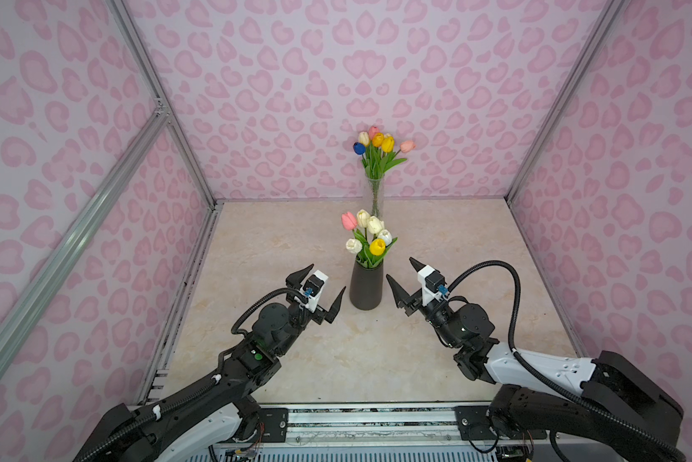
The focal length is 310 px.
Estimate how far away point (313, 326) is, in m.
0.91
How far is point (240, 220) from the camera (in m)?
1.17
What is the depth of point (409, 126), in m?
1.03
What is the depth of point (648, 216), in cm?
72.2
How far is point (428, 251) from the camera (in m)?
1.08
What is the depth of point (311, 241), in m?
1.10
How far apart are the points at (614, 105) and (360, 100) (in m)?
0.67
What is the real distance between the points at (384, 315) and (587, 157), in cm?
74.2
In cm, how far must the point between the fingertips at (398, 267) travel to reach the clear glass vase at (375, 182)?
37.9
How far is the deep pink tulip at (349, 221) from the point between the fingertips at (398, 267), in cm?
16.0
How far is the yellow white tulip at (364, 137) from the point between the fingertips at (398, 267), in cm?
43.4
